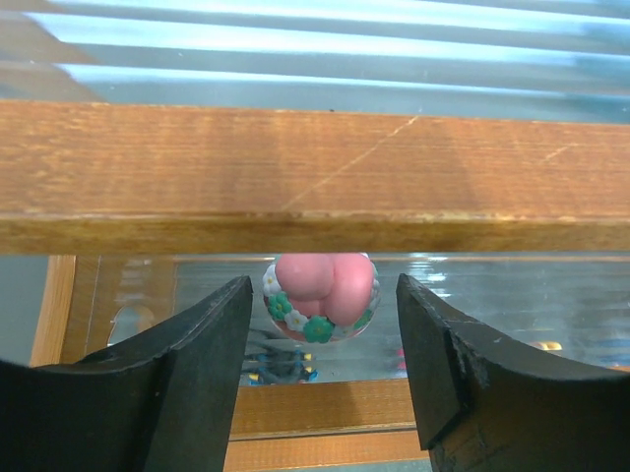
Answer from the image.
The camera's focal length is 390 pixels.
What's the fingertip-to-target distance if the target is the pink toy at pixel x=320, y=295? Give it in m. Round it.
The gap is 0.03 meters.
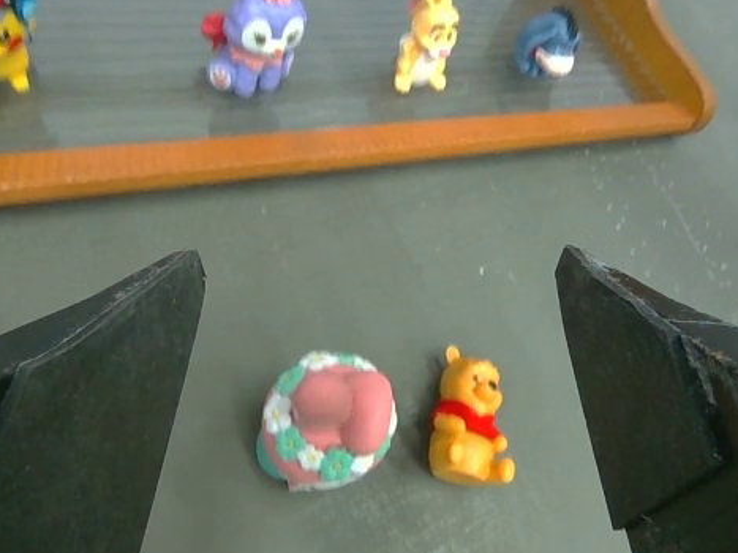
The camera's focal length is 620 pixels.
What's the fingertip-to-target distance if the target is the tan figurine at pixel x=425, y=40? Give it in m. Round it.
The gap is 0.19 meters.
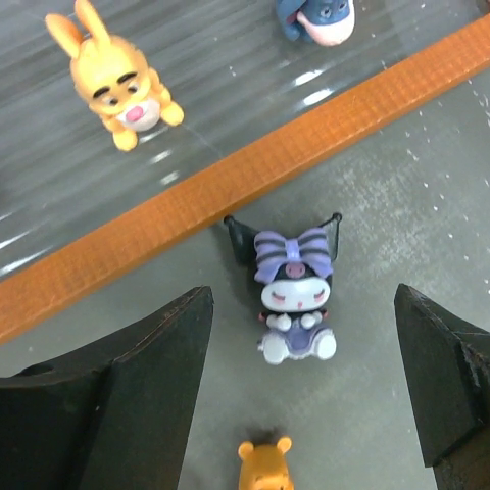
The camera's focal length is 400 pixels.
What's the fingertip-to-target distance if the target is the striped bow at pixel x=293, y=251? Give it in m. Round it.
The gap is 0.02 meters.
